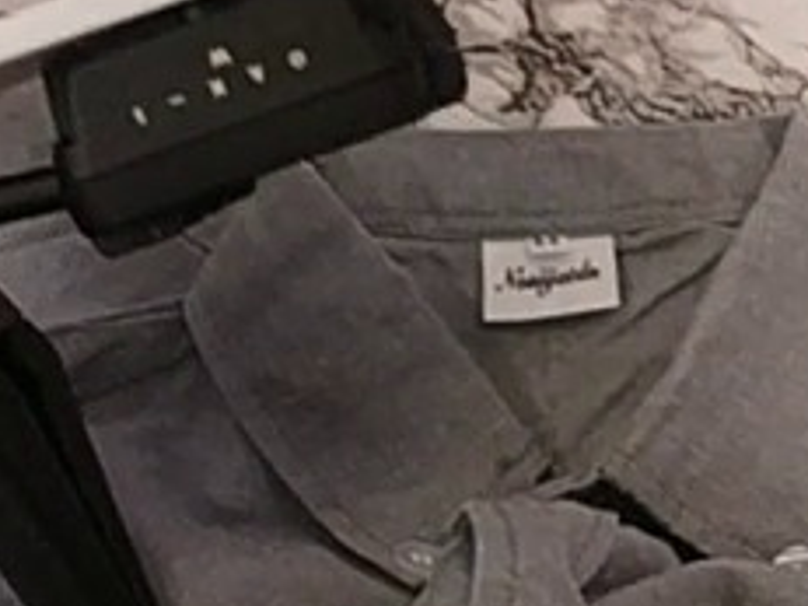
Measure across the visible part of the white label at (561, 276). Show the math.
Real size ≈ 3.2 cm
Edges: (484, 285), (616, 271)
Size in the image = √((616 - 484)² + (285 - 271)²) = 133 px
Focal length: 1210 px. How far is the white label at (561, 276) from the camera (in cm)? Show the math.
Depth = focal length · real size / size in the image = 1210 · 3.2 / 133 = 29.1 cm
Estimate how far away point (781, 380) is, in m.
0.25
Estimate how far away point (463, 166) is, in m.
0.31
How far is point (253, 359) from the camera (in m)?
0.27
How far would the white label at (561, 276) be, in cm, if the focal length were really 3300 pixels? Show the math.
Depth = focal length · real size / size in the image = 3300 · 3.2 / 133 = 79.4 cm
